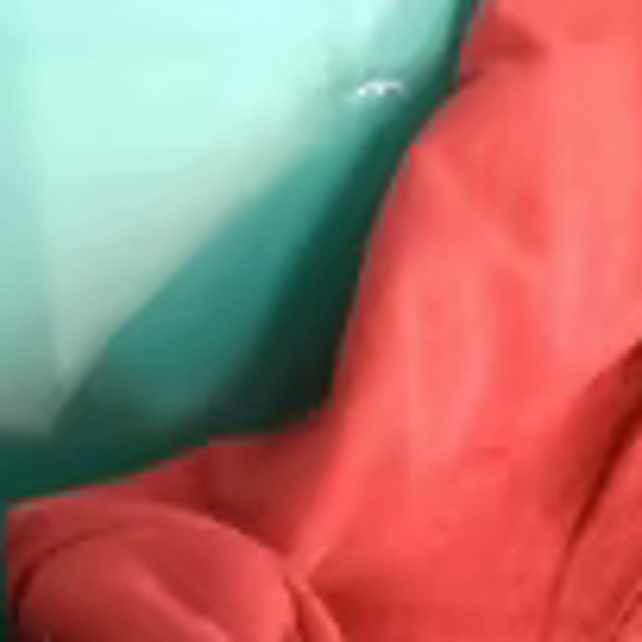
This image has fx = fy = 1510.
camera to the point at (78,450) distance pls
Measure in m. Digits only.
0.20
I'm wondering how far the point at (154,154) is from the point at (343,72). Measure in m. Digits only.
0.03
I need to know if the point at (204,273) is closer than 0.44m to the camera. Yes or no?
Yes
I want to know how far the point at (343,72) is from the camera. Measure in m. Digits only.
0.21
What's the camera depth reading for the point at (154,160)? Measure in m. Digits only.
0.20
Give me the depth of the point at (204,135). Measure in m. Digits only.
0.20
